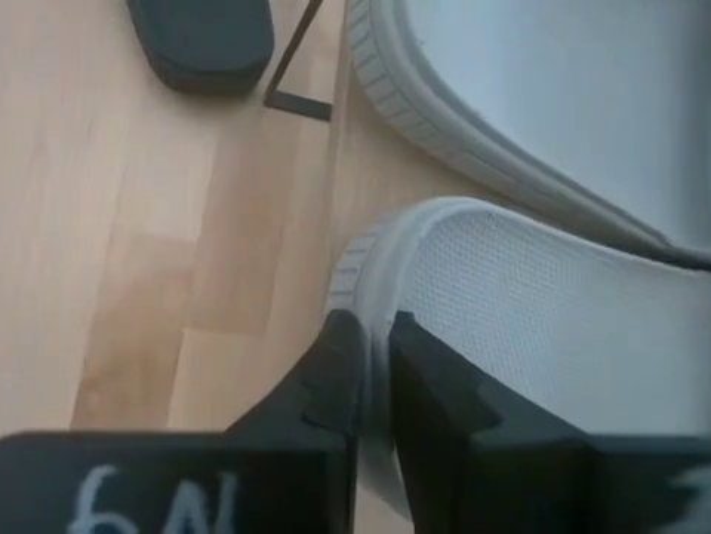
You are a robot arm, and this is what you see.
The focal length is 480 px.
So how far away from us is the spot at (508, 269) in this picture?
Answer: 12.8 cm
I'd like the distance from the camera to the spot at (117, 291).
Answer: 25.0 cm
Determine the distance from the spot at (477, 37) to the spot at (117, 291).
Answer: 21.5 cm
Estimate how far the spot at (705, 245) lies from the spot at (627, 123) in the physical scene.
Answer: 4.8 cm
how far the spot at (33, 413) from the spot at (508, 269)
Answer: 23.7 cm
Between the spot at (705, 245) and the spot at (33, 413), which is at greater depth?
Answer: The spot at (33, 413)
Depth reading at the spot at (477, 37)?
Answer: 12.4 cm
